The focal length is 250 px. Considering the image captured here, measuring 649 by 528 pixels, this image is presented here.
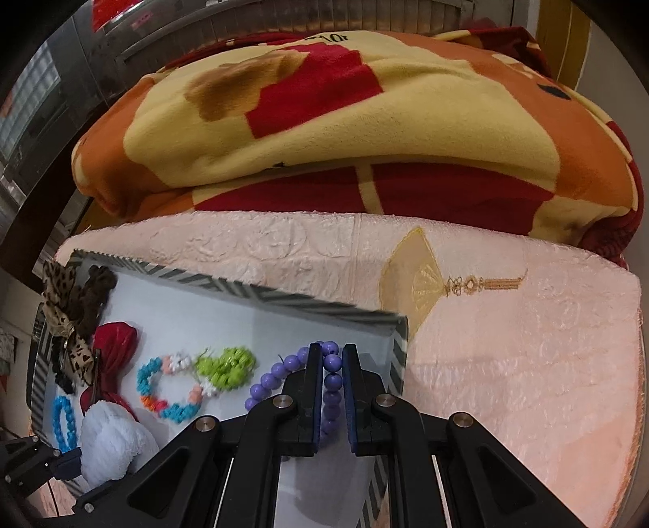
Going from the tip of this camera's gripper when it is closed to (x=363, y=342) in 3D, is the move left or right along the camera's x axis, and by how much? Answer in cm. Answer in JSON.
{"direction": "right", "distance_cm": 2.0}

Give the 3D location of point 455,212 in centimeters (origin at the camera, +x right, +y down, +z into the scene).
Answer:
(9.0, -5.3, 15.4)

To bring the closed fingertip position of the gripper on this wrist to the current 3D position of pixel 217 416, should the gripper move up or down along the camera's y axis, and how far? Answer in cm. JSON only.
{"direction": "down", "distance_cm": 4.3}

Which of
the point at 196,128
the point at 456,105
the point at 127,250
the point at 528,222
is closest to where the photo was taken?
the point at 456,105

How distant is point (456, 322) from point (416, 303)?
0.101 feet

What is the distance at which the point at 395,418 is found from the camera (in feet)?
0.228

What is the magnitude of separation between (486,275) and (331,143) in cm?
13.2

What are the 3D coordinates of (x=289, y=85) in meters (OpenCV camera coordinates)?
(-0.024, -0.128, 0.119)

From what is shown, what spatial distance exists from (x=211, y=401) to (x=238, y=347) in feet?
0.132

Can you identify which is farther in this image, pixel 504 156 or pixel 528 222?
pixel 528 222

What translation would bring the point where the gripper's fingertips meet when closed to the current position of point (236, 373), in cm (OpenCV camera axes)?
(-5.4, 1.3, 0.5)

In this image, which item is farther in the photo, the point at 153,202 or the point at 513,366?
the point at 153,202

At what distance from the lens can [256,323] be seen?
15.3 cm

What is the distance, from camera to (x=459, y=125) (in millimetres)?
98

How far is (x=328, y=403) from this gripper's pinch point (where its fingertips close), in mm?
25

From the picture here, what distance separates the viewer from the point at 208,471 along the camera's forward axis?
51mm

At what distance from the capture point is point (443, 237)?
149 mm

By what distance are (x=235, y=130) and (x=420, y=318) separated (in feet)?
0.559

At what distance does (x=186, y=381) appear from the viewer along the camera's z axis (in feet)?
0.458

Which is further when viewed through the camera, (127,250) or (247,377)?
(127,250)

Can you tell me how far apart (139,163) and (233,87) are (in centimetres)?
8.8

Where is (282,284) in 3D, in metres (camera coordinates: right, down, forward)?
(-0.028, -0.002, 0.155)

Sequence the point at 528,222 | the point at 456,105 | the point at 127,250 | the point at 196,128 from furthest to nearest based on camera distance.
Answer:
the point at 127,250 → the point at 528,222 → the point at 196,128 → the point at 456,105

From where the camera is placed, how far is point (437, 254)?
0.485 ft

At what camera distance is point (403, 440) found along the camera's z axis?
0.059 m

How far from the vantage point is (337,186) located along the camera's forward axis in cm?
16.7

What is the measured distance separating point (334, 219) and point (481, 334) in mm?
123
